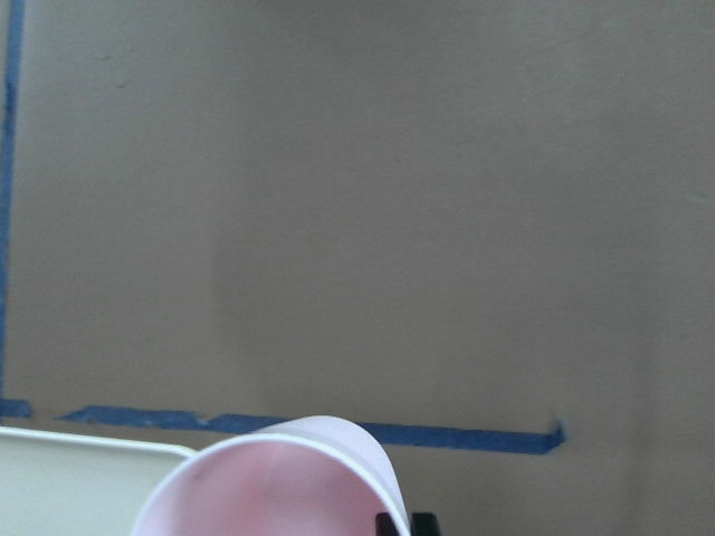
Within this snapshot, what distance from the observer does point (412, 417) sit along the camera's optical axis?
25.5cm

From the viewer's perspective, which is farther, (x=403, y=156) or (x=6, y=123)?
(x=6, y=123)

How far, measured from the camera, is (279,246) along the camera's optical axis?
27.4cm

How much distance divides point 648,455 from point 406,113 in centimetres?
20.1

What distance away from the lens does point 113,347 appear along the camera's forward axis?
285 mm

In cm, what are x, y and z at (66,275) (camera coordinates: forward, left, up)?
(29.4, 16.6, -0.5)

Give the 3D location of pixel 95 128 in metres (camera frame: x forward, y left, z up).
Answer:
(0.299, 0.152, 0.080)

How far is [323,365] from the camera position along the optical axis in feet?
0.869

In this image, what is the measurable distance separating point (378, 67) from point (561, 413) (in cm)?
19.7

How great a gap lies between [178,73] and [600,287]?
253mm

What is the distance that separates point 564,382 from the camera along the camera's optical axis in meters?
0.245

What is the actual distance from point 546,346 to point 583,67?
139mm

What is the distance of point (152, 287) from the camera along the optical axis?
284 mm

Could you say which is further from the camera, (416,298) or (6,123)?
(6,123)

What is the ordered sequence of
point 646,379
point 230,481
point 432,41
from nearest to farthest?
point 230,481 < point 646,379 < point 432,41

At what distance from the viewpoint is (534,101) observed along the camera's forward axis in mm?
259

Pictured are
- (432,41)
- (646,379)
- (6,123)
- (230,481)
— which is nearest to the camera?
(230,481)

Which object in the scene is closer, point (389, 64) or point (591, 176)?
point (591, 176)

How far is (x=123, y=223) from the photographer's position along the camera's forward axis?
0.291 metres

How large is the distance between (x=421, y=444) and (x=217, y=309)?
127mm

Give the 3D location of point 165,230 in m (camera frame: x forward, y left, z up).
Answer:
(0.286, 0.107, 0.020)

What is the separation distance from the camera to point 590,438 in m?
0.241

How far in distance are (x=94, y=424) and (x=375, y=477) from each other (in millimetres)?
187
